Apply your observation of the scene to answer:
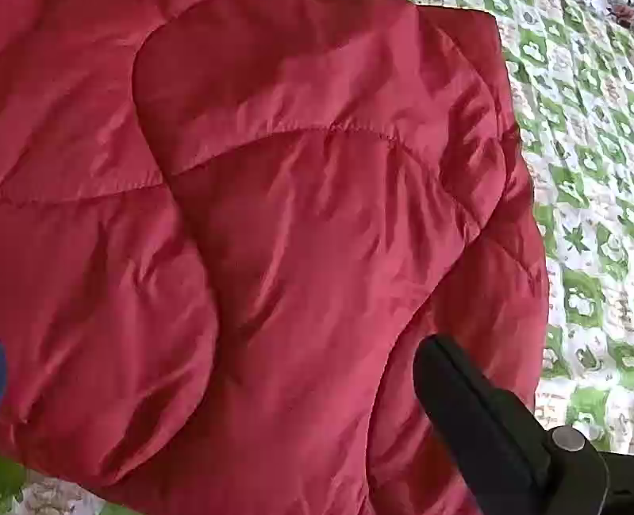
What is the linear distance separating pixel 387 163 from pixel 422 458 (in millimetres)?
120

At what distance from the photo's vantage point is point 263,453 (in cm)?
15.6

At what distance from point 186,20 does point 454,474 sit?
0.774ft

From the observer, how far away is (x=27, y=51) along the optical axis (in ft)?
0.584

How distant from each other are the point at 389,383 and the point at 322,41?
0.149 metres

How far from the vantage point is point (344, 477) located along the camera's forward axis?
0.163 m

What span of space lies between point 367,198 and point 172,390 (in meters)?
0.102

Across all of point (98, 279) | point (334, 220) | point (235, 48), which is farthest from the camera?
point (235, 48)

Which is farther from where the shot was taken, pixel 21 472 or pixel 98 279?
pixel 21 472

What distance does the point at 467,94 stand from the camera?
0.243m

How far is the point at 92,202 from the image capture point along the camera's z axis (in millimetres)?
160

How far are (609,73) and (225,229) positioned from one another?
52.7 centimetres

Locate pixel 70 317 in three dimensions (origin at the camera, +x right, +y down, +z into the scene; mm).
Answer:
(-80, 22, 146)

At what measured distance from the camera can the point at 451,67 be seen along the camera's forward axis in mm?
244

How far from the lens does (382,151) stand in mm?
205

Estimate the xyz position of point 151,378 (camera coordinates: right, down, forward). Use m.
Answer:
(-0.053, 0.041, 0.151)

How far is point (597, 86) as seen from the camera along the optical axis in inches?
18.11

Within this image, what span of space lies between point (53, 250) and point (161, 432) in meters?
0.073

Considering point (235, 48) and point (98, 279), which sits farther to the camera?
point (235, 48)

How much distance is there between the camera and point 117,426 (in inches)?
5.84

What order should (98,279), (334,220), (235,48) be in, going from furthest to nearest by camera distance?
(235,48) > (334,220) > (98,279)

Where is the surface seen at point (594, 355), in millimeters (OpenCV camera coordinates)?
(190, 69, 287)

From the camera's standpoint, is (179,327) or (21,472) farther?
(21,472)
